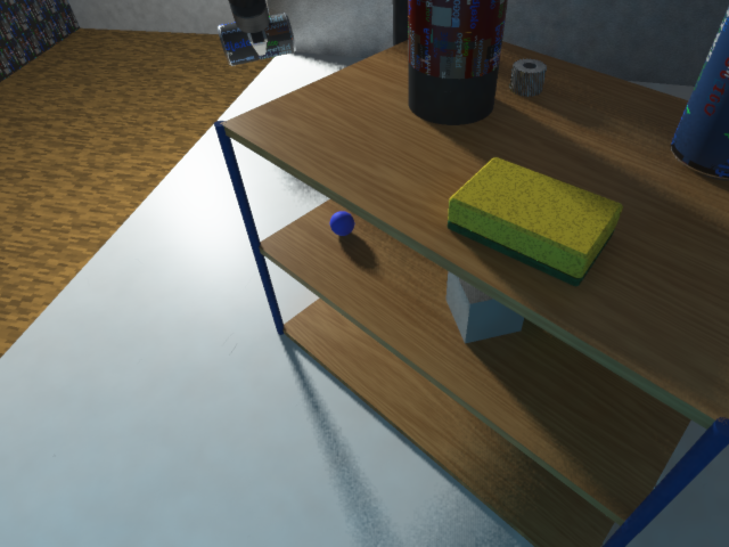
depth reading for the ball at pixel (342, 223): 52.0 cm.
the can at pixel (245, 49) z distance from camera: 89.1 cm.
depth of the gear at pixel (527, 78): 43.5 cm.
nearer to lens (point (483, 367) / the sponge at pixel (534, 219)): The sponge at pixel (534, 219).
